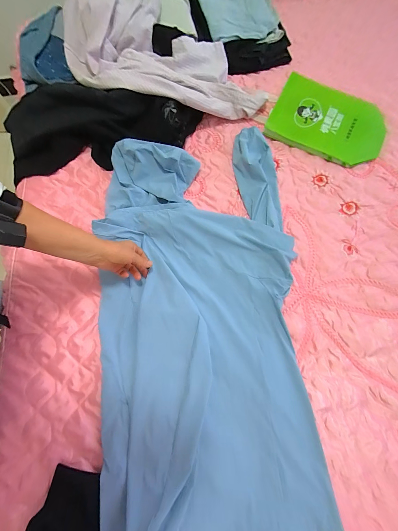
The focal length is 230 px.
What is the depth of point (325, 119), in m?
0.618
